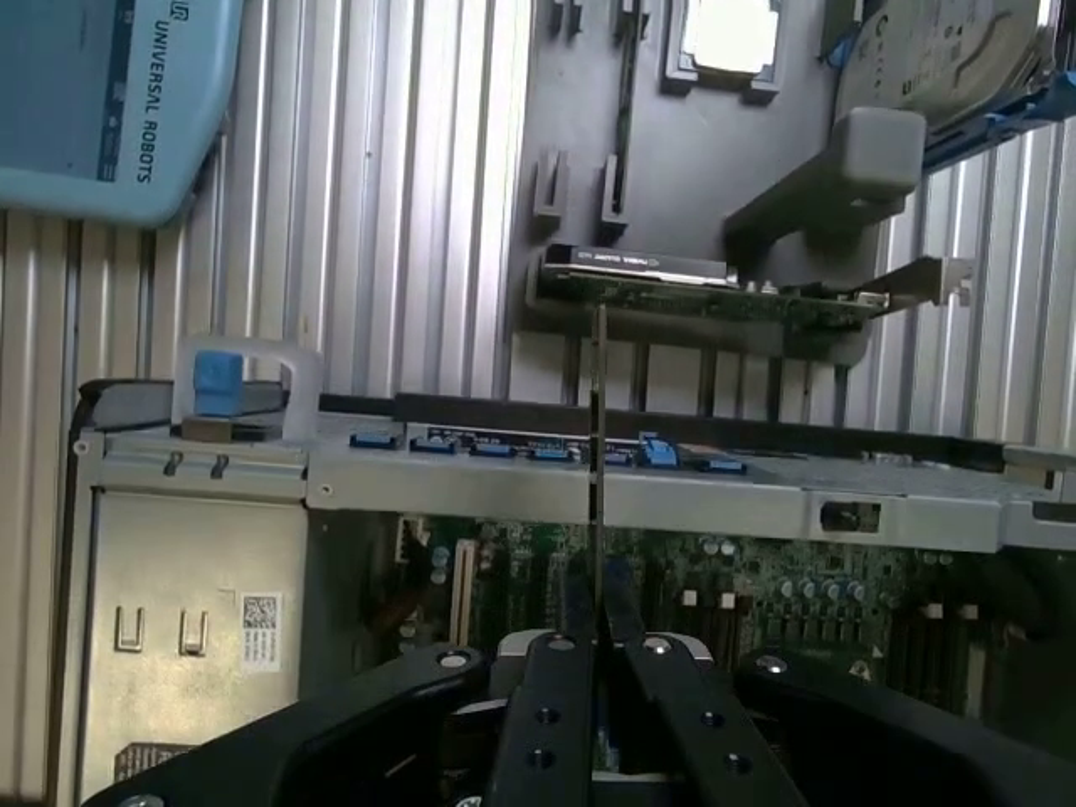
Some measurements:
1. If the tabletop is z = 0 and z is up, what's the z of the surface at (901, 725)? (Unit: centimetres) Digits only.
29.3
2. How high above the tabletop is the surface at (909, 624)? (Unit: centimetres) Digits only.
2.0
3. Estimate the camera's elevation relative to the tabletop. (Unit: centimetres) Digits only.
37.4
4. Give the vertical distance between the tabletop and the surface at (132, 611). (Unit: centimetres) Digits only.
16.0
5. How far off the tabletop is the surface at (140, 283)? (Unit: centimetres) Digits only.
0.0
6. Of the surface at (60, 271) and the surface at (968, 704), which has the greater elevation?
surface at (968, 704)
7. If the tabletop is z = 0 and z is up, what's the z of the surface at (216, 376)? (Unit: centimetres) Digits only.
15.9
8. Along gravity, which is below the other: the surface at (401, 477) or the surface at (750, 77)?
surface at (750, 77)
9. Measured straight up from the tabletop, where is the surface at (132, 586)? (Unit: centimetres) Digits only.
16.1
